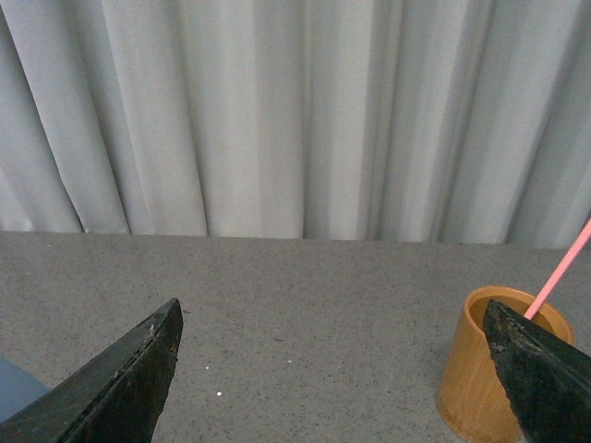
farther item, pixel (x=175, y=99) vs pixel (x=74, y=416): pixel (x=175, y=99)
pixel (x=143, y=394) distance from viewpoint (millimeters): 79
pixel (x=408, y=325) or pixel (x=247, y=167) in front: pixel (x=408, y=325)
